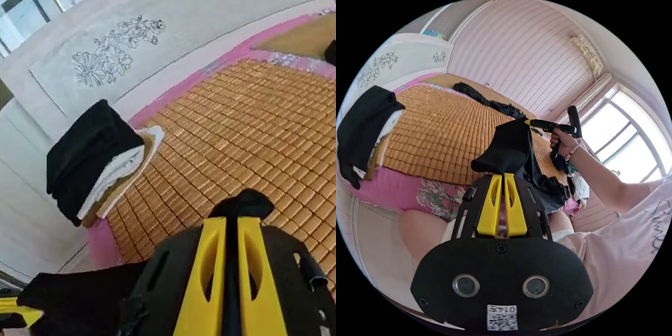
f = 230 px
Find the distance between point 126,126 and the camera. 68.8 cm.
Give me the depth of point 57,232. 144.8 cm.
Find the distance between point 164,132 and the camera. 85.3 cm.
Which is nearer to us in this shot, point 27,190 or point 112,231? Point 112,231.
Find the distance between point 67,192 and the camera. 67.3 cm.
